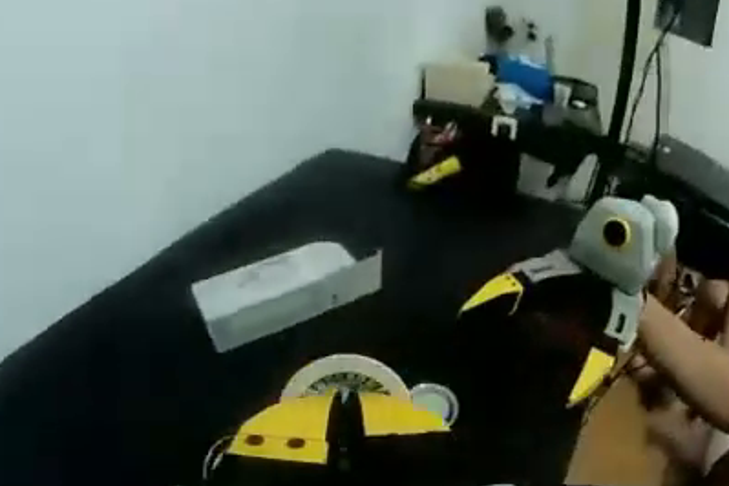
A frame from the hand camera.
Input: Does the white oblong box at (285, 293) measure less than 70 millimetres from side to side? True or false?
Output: false
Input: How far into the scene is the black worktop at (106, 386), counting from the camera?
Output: The camera is 40.0 centimetres from the black worktop at (106, 386).
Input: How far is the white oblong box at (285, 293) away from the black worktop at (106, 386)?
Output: It comes to 26.9 centimetres.
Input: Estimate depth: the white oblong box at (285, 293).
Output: Estimated at 45.6 centimetres.
